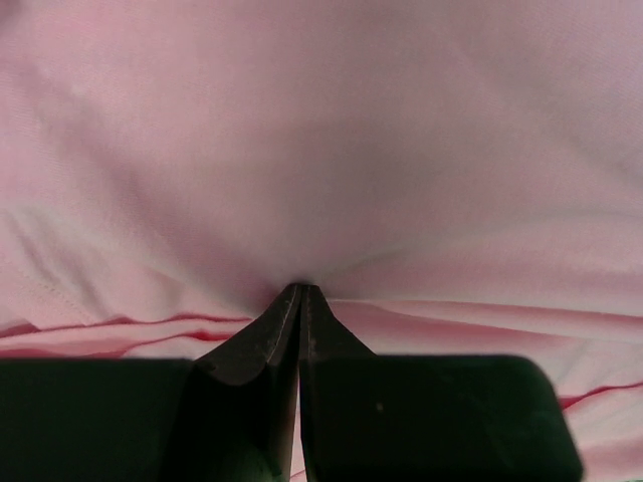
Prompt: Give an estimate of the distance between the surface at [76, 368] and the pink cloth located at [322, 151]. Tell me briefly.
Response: Roughly 95 mm in a straight line.

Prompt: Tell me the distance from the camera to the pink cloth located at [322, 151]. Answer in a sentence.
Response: I'd estimate 117 mm.

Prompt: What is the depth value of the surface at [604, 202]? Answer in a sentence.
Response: I'd say 132 mm.

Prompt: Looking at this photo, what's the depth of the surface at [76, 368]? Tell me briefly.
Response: Approximately 33 mm.

